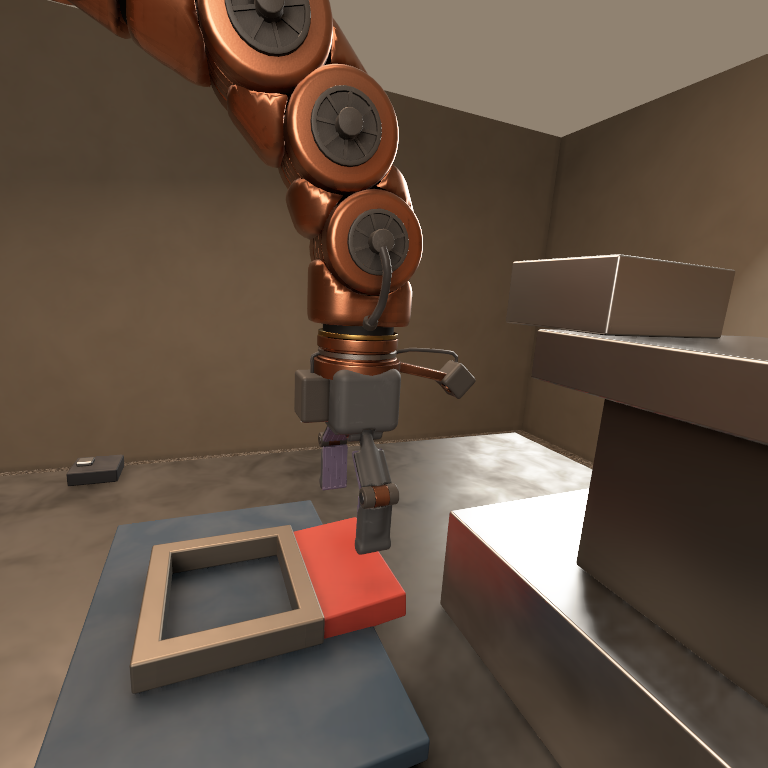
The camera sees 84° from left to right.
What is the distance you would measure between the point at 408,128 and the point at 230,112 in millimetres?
3016

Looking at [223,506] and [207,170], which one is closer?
[223,506]

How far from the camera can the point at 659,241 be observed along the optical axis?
2.63 meters

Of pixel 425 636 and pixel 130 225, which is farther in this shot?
pixel 130 225

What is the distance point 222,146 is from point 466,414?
100.25 inches

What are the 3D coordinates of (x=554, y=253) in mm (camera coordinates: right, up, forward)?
(1371, 1050, 3412)

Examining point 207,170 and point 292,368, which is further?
point 292,368

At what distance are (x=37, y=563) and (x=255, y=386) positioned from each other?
2.50 metres

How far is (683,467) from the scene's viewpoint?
0.22m

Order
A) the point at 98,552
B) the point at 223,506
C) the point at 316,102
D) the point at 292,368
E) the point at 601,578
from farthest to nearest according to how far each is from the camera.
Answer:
the point at 292,368 → the point at 223,506 → the point at 98,552 → the point at 601,578 → the point at 316,102

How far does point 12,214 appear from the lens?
2169 mm

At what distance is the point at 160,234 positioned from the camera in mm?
2435

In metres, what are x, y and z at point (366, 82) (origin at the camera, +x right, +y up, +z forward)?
(-0.011, 0.183, 0.258)

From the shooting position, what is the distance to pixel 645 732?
197 millimetres

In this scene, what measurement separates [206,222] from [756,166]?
9.755 ft

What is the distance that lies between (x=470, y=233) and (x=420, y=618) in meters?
3.20

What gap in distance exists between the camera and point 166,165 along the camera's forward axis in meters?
2.38

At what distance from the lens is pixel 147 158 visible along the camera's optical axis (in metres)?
2.34

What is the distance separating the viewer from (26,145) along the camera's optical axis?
2.13 meters

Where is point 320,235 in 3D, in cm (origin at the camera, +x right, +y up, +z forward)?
(-4.5, 10.4, 29.7)

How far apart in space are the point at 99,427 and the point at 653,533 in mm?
2944

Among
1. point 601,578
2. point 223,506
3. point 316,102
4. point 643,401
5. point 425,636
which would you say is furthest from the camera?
point 223,506

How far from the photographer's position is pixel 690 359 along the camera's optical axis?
8.00 inches
